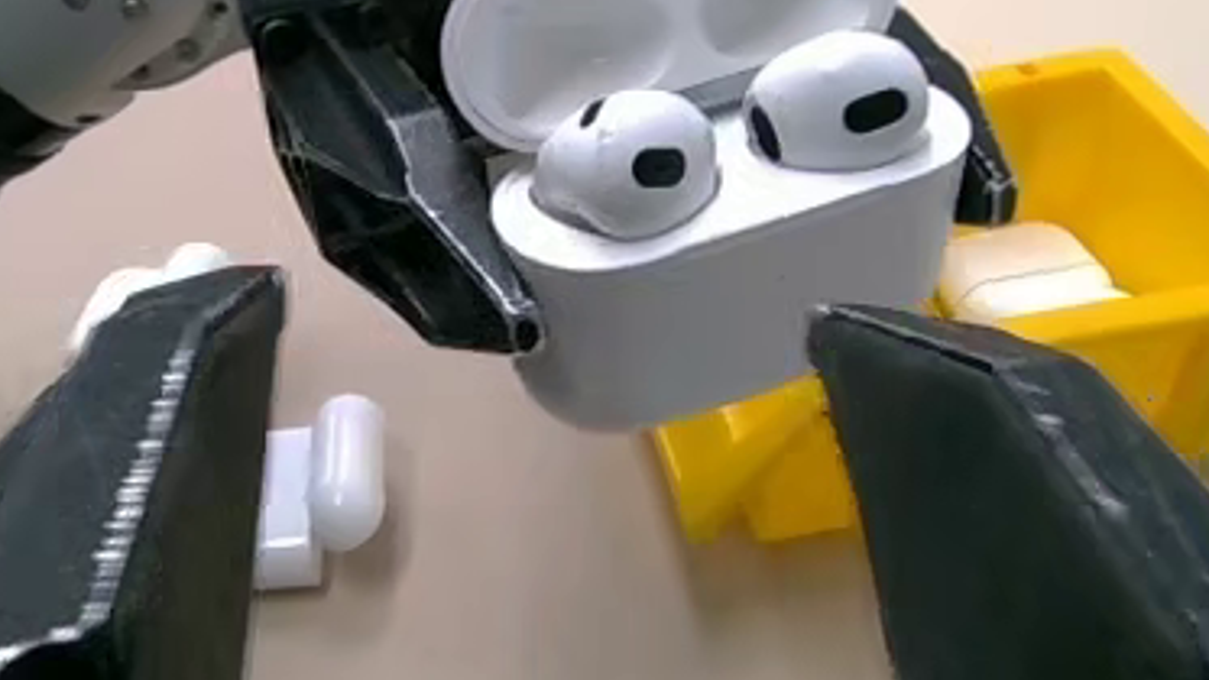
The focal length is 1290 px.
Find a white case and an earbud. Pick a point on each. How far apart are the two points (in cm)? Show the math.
White case: at (679, 325), depth: about 13.3 cm
Earbud: at (627, 166), depth: about 12.3 cm
Gap across the image: about 1.7 cm
Depth gap = 13.3 - 12.3 = 1.0 cm
Total distance = sqrt(gap across the image^2 + depth gap^2) = sqrt(1.7^2 + 1.0^2) = 2.0 cm
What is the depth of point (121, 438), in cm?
6.9
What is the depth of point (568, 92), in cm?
13.8
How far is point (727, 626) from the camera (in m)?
0.322
